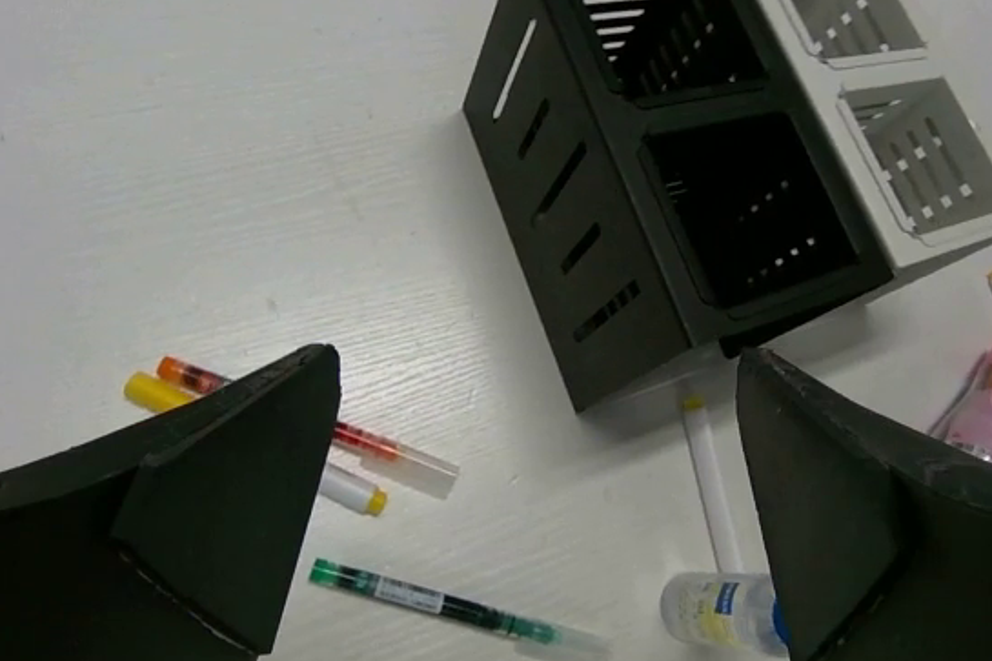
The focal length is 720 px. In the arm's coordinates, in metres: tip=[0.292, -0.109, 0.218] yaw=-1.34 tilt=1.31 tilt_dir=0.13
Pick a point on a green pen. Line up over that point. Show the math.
Green pen: at (550, 641)
Where the gripper would land: (401, 490)
Gap right in the picture ≈ 0.074 m
Gap up in the picture ≈ -0.065 m
Picture right, in the arm's axes = (cos(yaw), sin(yaw)) = (cos(-1.34), sin(-1.34)) = (0.229, -0.973)
Picture up, in the arm's axes = (-sin(yaw), cos(yaw)) = (0.973, 0.229)
Move = gap right × picture right + gap up × picture up = 0.074 × (0.229, -0.973) + (-0.065) × (0.973, 0.229) = (-0.046, -0.087) m
New position = tip + move = (0.292, -0.109) + (-0.046, -0.087) = (0.246, -0.196) m
Length of the move = √((-0.046)² + (-0.087)²) = 0.098 m
Lined up before moving (within 0.02 m)? 0.098 ≥ 0.02, so no
